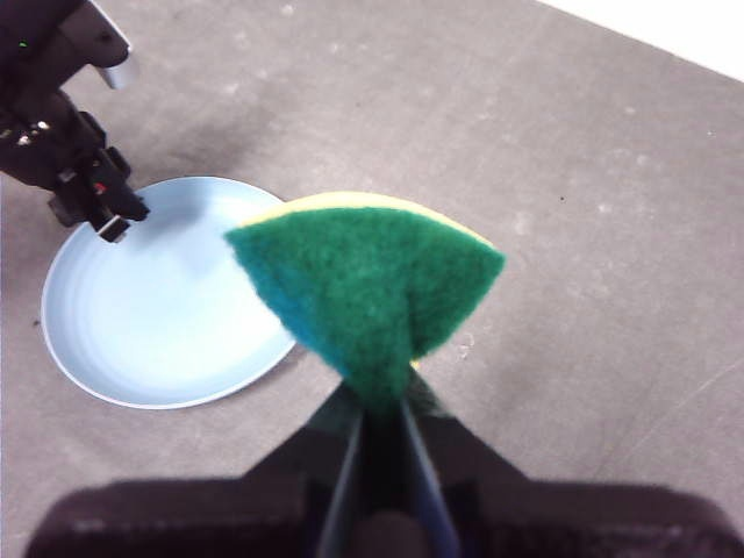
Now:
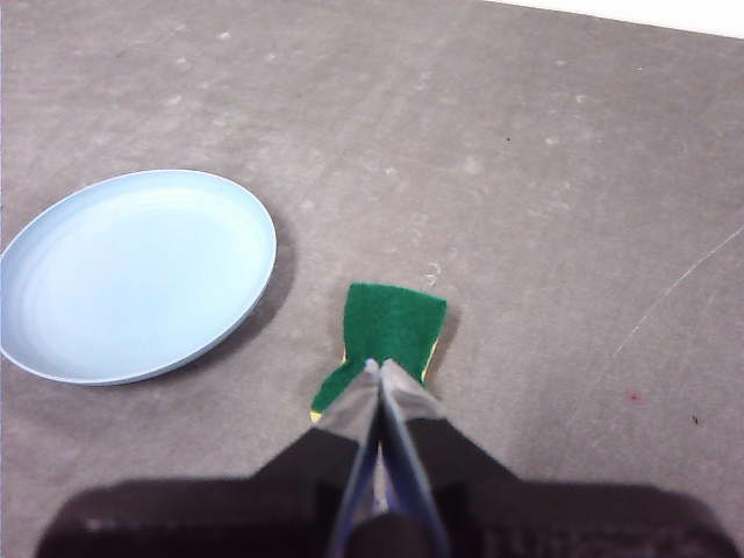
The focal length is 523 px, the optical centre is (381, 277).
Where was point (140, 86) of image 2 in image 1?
[196, 63]
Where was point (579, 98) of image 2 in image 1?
[641, 159]
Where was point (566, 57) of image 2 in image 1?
[637, 104]
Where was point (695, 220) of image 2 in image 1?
[724, 328]
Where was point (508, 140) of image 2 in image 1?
[562, 199]
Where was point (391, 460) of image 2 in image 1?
on the gripper
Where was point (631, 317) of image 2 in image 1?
[643, 426]
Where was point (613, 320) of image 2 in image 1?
[626, 426]
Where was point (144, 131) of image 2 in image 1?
[199, 124]
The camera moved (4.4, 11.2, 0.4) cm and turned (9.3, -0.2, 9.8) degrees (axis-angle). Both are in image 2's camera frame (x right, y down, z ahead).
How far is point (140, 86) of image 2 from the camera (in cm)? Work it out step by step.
In image 1: (196, 63)
Lens distortion: small
With the camera's turn undone = (196, 63) rotated by (-9.3, 0.2, -9.8) degrees = (181, 189)
Shift in y = 189 - 86 = 103 px
Pixels from centre = 189 - 277 = -88 px
Depth = (focal length · move down - pixels from centre · move ahead) / shift = (523 · 11.2 - (-88) · 0.4) / 103 = (5857.6 - (-35.2)) / 103 = 5892.8 / 103 = 57.2 cm
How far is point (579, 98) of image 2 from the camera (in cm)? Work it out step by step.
In image 1: (641, 159)
Lens distortion: small
With the camera's turn undone = (641, 159) rotated by (-9.3, 0.2, -9.8) degrees = (620, 204)
Shift in y = 204 - 98 = 106 px
Pixels from centre = 204 - 277 = -73 px
Depth = (focal length · move down - pixels from centre · move ahead) / shift = (523 · 11.2 - (-73) · 0.4) / 106 = (5857.6 - (-29.2)) / 106 = 5886.8 / 106 = 55.5 cm
